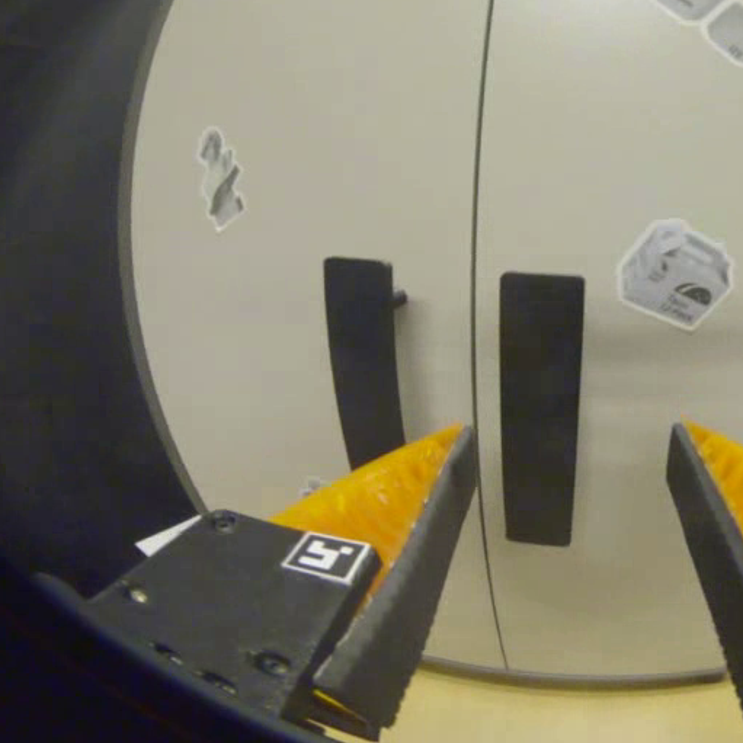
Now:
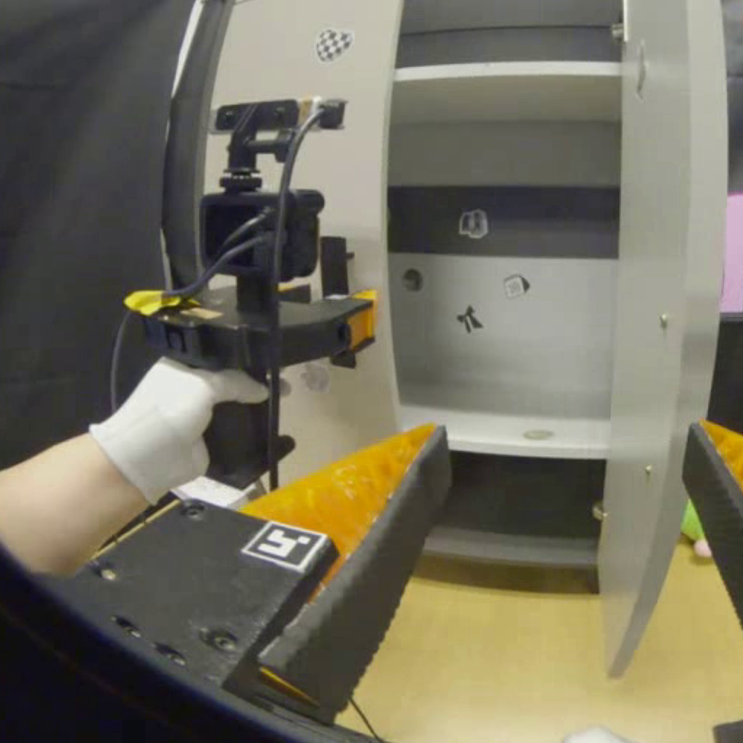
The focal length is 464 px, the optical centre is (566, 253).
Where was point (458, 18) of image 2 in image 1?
out of view
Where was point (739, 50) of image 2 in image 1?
out of view
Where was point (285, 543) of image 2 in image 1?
on the gripper
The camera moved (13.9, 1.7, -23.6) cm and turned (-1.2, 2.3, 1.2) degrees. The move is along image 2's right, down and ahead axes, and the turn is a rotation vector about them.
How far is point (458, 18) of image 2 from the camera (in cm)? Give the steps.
In image 1: out of view, so can't triangulate
Depth by eye ~ 61.8 cm
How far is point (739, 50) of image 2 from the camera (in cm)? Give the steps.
In image 1: out of view, so can't triangulate
Depth by eye ~ 94.6 cm
